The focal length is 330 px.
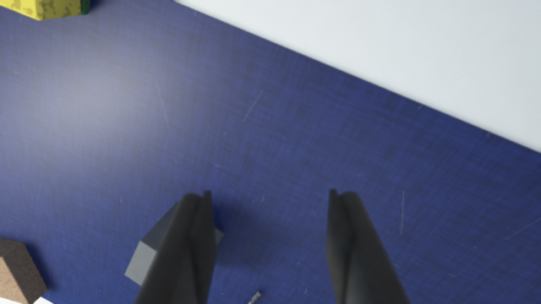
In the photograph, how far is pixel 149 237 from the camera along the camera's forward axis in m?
0.211

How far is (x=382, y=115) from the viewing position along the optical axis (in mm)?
169

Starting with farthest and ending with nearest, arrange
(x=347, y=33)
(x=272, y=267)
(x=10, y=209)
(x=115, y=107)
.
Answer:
1. (x=10, y=209)
2. (x=272, y=267)
3. (x=115, y=107)
4. (x=347, y=33)

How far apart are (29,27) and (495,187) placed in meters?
0.288

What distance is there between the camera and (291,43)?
168mm

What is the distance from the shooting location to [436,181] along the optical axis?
176 mm

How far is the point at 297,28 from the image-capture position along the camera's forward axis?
0.163 m

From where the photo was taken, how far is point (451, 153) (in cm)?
16.7

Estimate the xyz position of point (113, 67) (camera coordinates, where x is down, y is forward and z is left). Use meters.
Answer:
(-0.053, 0.205, 0.097)

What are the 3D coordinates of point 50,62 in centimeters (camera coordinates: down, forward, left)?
(-5.9, 21.9, 14.5)

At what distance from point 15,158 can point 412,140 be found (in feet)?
0.999

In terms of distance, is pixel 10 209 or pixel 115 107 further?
pixel 10 209

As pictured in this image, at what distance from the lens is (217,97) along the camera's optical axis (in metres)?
0.193

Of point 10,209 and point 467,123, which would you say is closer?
point 467,123

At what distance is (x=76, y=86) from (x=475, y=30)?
0.231 metres

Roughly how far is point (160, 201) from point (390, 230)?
0.161 m

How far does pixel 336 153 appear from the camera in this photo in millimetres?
186
